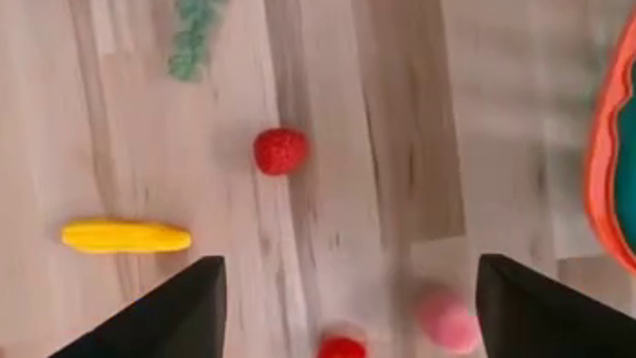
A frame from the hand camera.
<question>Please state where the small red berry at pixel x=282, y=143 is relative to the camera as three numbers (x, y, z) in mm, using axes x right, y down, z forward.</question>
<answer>(-11, -17, 285)</answer>
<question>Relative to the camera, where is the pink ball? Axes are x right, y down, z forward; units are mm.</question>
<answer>(68, 69, 281)</answer>
